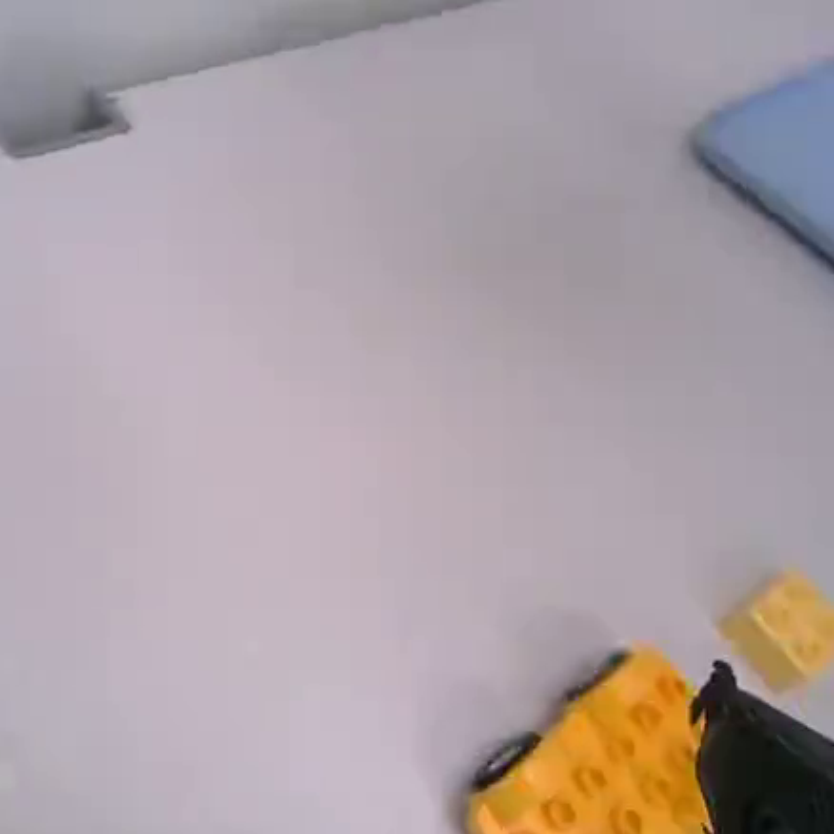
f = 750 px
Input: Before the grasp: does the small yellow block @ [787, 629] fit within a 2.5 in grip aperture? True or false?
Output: True
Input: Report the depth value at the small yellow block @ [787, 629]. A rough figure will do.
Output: 11 in
